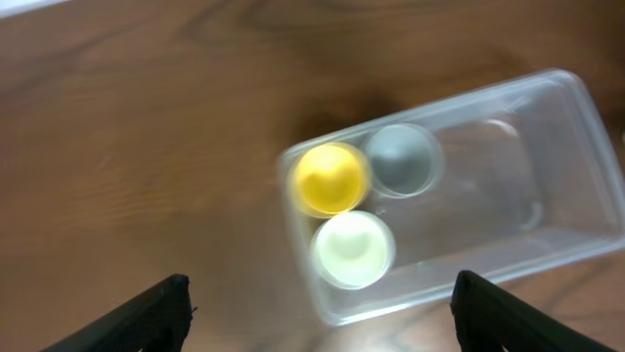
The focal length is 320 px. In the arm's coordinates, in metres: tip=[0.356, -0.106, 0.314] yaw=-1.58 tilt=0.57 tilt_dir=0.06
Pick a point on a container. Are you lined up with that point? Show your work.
Container: at (520, 213)
Where the gripper would land: (323, 236)
Offset right in the image ≈ 0.254 m
Offset up in the image ≈ 0.026 m
Image right, in the arm's axes = (cos(yaw), sin(yaw)) = (cos(-1.58), sin(-1.58)) = (-0.009, -1.000)
Image up, in the arm's axes = (-sin(yaw), cos(yaw)) = (1.000, -0.009)
Move = offset right × image right + offset up × image up = 0.254 × (-0.009, -1.000) + 0.026 × (1.000, -0.009) = (0.024, -0.254) m
Target = tip + move = (0.356, -0.106) + (0.024, -0.254) = (0.380, -0.360) m
Length of the move = √(0.024² + (-0.254)²) = 0.255 m
Lined up (within 0.02 m)? 0.255 ≥ 0.02, so no
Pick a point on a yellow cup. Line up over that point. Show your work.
Yellow cup: at (330, 171)
Where the gripper would land: (323, 236)
Offset right in the image ≈ 0.007 m
Offset up in the image ≈ 0.069 m
Image right, in the arm's axes = (cos(yaw), sin(yaw)) = (cos(-1.58), sin(-1.58)) = (-0.009, -1.000)
Image up, in the arm's axes = (-sin(yaw), cos(yaw)) = (1.000, -0.009)
Move = offset right × image right + offset up × image up = 0.007 × (-0.009, -1.000) + 0.069 × (1.000, -0.009) = (0.069, -0.008) m
Target = tip + move = (0.356, -0.106) + (0.069, -0.008) = (0.425, -0.114) m
Length of the move = √(0.069² + (-0.008)²) = 0.069 m
Lined up already (within 0.02 m)? 0.069 ≥ 0.02, so no
